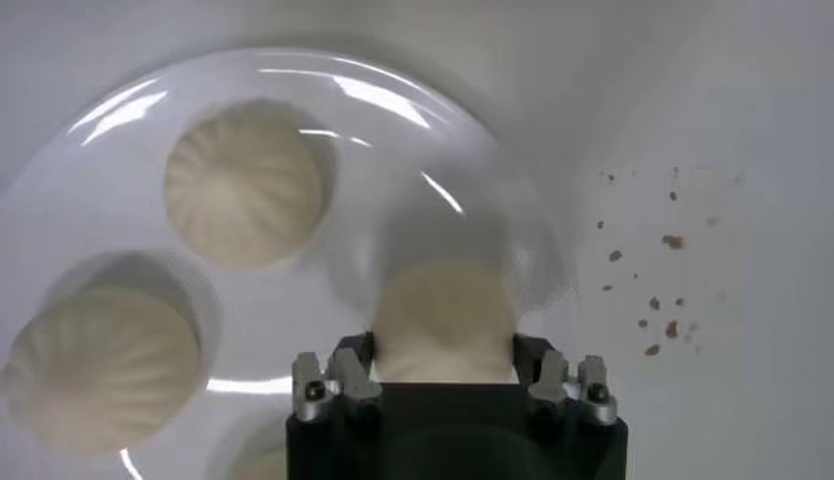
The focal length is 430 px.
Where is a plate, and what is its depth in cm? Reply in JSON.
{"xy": [433, 198], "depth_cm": 25.4}
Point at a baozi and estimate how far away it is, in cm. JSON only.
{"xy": [241, 172], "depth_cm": 20.5}
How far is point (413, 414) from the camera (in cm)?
14.9
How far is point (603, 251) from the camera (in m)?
0.271
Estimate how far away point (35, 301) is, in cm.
22.3
